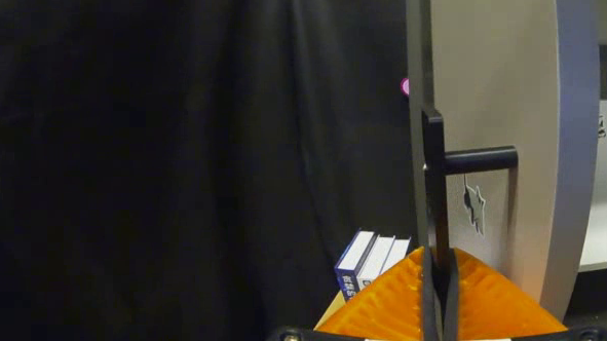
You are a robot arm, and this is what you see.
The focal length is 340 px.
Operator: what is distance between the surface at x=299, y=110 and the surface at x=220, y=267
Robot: 47.9 centimetres
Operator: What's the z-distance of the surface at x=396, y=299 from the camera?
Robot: 10.3 centimetres
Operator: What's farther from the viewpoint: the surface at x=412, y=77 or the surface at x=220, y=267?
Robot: The surface at x=220, y=267
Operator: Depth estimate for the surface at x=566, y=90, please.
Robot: 6.9 centimetres
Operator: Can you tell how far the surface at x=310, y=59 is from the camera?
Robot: 78.8 centimetres
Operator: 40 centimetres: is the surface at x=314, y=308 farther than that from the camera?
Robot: Yes
